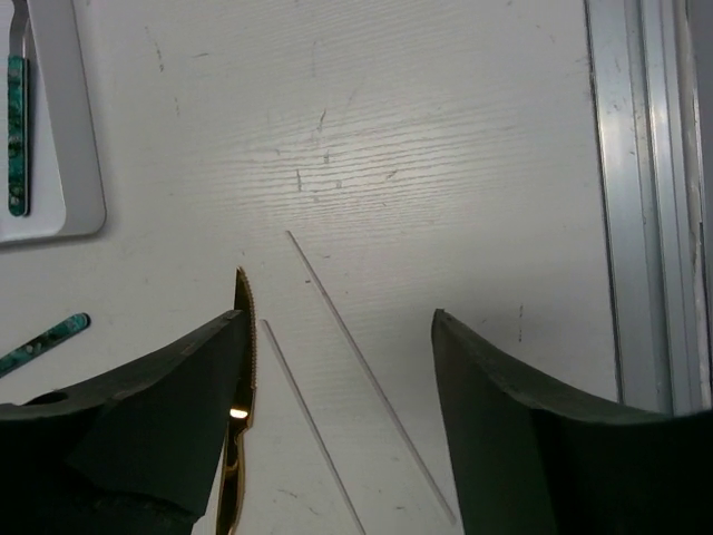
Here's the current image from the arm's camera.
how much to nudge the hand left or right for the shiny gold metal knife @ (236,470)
I'd say 8.5 centimetres to the left.
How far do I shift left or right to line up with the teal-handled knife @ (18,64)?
Just about 24.0 centimetres to the left.
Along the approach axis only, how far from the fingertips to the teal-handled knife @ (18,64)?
That'd be 23.2 centimetres.
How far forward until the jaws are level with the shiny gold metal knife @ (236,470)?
1.0 centimetres forward.
